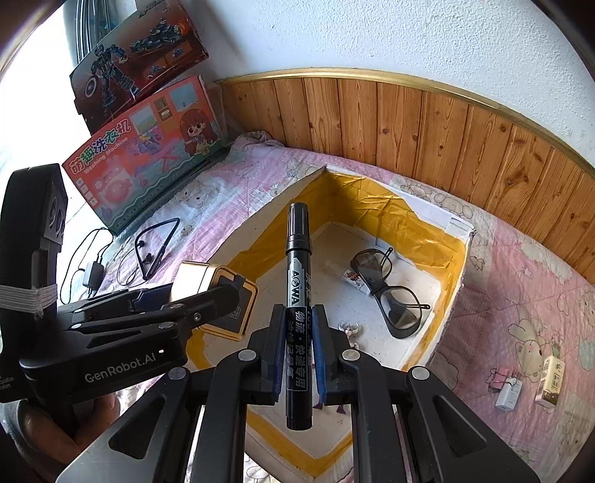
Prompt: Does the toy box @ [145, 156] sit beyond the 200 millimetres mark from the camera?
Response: Yes

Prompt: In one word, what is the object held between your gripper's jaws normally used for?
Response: Writing

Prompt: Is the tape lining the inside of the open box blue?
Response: No, the tape inside the open box is yellow.

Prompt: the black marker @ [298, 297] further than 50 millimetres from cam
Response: Yes

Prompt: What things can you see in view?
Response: Marker, glasses, open taped box, colourful printed boxes, binder clip, eraser, cables, patterned bedding

